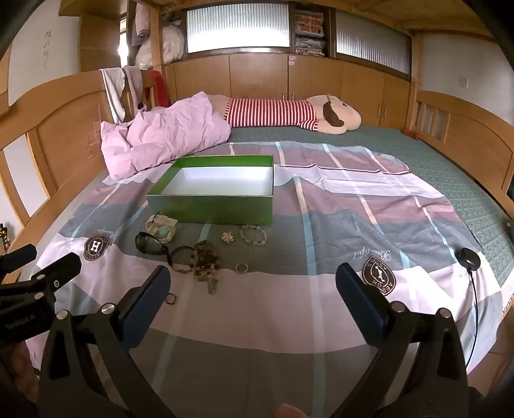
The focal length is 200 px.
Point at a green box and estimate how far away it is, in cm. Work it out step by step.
Location: (206, 189)
Edge pixels: (151, 187), (273, 190)
Size in pixels = √((273 − 151)² + (190 − 187)²) = 122 px
Actual size ≈ 29.9 cm
Depth = focal length × actual size / size in pixels = 200 × 29.9 / 122 = 49.0 cm
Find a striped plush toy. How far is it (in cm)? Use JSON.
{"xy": [322, 113], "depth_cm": 96.5}
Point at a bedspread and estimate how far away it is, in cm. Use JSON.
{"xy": [277, 335], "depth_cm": 22.7}
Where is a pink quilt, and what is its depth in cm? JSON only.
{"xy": [159, 135], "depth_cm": 65.1}
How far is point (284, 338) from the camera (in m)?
0.223
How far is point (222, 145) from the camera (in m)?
0.799
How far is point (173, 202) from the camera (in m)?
0.384
